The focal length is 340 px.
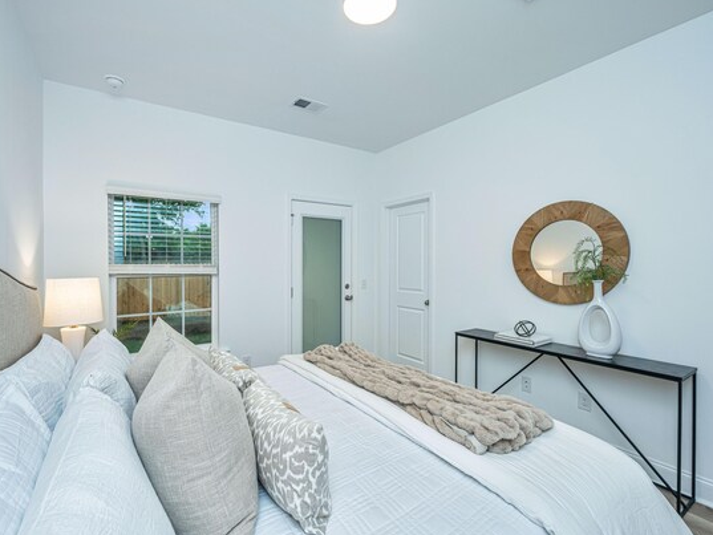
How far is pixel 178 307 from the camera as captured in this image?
296 cm

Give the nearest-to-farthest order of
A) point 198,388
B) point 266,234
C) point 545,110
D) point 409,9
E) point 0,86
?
point 198,388 < point 0,86 < point 409,9 < point 545,110 < point 266,234

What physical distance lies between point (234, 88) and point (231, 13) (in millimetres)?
795

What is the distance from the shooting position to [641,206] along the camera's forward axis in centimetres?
230

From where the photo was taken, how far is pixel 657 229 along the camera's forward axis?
2.24 metres

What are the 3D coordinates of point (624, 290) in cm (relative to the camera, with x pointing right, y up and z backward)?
(174, -15, -236)

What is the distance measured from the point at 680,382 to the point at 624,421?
0.56 metres

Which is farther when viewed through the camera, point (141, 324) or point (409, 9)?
point (141, 324)

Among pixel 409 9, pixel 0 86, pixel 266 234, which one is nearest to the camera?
pixel 0 86

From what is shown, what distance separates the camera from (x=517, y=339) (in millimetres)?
2631

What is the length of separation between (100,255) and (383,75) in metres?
2.57

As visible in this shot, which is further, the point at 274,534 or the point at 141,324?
the point at 141,324

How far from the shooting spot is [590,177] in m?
2.52

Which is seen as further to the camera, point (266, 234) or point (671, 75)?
point (266, 234)

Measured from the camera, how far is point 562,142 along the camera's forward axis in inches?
105

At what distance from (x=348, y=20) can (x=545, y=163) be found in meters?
1.80

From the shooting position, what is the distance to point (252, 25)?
6.41 ft

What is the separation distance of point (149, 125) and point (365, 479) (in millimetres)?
3072

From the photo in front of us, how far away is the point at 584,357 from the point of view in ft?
7.44

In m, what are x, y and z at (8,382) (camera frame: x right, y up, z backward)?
(-0.94, -0.31, -0.85)

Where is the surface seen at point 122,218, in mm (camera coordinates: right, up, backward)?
(-1929, 402, -2683)

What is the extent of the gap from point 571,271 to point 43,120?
157 inches

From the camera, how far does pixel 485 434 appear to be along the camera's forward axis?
125 centimetres
